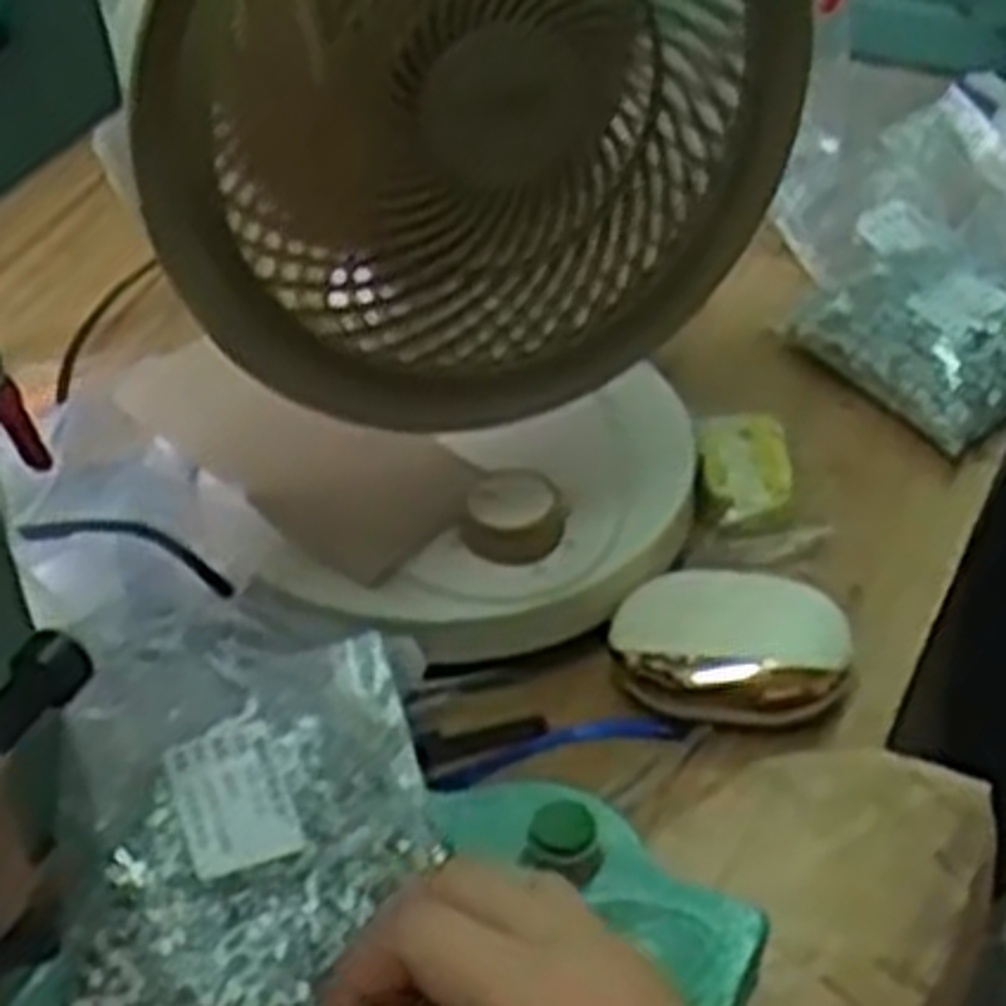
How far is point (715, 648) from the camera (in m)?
0.654
